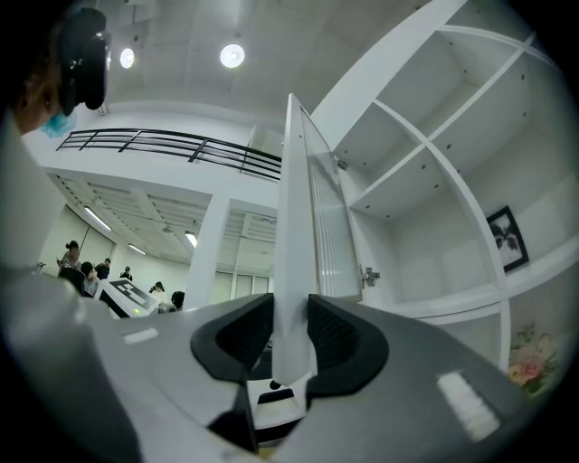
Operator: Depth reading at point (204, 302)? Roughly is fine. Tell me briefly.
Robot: The camera sees point (204, 302) at a depth of 39 in.
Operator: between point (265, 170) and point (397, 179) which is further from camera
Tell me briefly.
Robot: Of the two, point (265, 170) and point (397, 179), the farther is point (265, 170).
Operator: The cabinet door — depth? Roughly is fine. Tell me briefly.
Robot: The z-distance from the camera to the cabinet door is 5 in.
